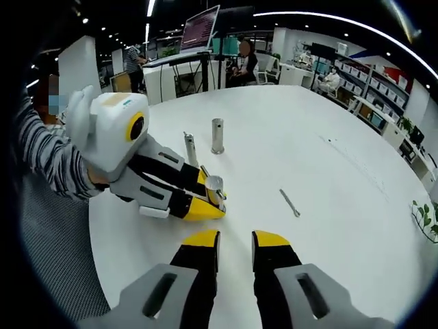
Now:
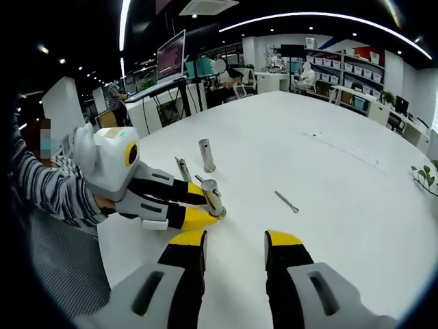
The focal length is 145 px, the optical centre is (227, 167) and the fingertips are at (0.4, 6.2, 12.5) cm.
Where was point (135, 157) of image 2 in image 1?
[140, 131]
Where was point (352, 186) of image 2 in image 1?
[355, 202]
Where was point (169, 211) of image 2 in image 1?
[172, 199]
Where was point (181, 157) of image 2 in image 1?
[190, 133]
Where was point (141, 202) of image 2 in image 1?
[141, 184]
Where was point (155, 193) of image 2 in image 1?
[159, 175]
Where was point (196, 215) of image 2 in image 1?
[203, 208]
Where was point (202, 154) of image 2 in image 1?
[213, 133]
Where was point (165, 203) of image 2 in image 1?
[169, 189]
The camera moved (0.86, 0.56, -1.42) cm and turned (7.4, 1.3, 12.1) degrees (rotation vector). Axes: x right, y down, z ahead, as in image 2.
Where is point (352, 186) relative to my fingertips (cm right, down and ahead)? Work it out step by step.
In image 1: (355, 202)
Lens distortion: too large to triangulate
Depth by eye ≈ 21.0 cm
Right of the camera ≈ 24.9 cm
Down from the camera ≈ 3.7 cm
From the fingertips = (right, down, depth) - fingertips = (24.9, 3.7, 21.0) - (0.4, 6.2, 12.5) = (24.5, -2.5, 8.5) cm
Between the fingers? no
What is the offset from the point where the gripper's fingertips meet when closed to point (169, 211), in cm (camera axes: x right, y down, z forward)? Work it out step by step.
In image 1: (172, 199)
Lens distortion: too large to triangulate
Depth by eye ≈ 15.5 cm
Right of the camera ≈ -6.9 cm
Down from the camera ≈ 5.1 cm
From the fingertips = (right, down, depth) - fingertips = (-6.9, 5.1, 15.5) - (0.4, 6.2, 12.5) = (-7.3, -1.1, 3.0) cm
Between the fingers? no
